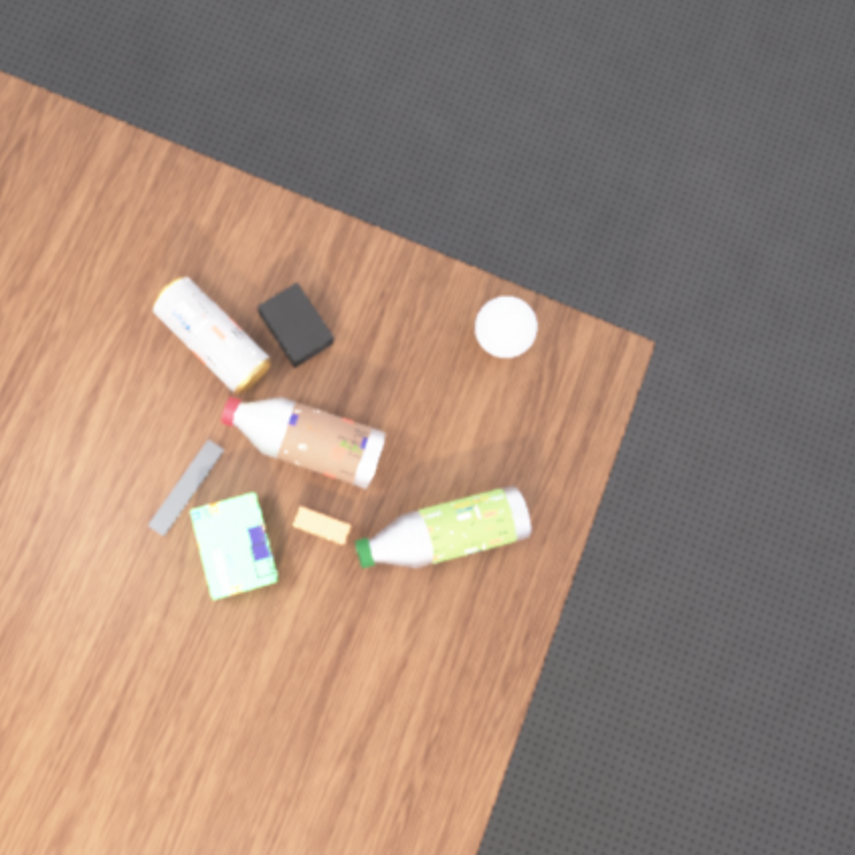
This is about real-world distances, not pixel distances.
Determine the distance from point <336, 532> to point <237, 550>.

Roughly 4.2 in

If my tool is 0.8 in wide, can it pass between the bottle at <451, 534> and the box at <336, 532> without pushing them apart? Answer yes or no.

No

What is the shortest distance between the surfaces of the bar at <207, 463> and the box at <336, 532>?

Roughly 4.1 in

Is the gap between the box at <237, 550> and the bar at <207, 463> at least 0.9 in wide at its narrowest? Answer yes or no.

No

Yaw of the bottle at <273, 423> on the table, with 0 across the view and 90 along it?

Roughly 18°

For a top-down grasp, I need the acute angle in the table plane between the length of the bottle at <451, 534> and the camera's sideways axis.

Roughly 16°

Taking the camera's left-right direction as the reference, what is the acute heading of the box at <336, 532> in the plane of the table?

Roughly 19°

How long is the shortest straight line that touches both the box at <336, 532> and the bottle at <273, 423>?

Roughly 1.6 in

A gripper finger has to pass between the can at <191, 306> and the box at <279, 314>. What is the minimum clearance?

Roughly 0.8 in

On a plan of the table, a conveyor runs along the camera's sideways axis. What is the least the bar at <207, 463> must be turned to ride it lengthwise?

Roughly 58°

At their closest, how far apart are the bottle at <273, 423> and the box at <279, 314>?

Roughly 1.6 in

